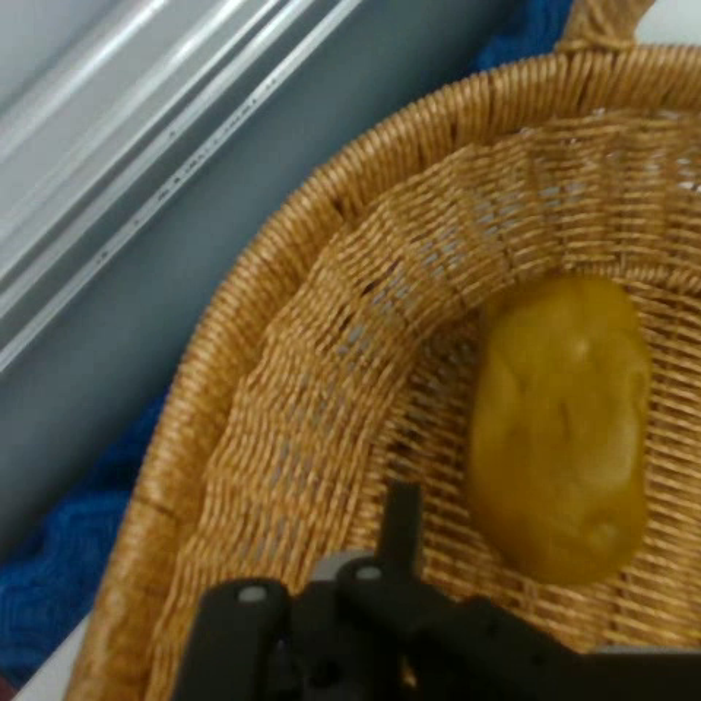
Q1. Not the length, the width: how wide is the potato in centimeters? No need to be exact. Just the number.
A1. 5

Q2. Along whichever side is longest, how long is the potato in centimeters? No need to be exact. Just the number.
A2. 9

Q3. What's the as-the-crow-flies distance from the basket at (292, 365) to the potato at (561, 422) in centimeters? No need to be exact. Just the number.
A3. 8

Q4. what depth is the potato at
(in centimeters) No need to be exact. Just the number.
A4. 24

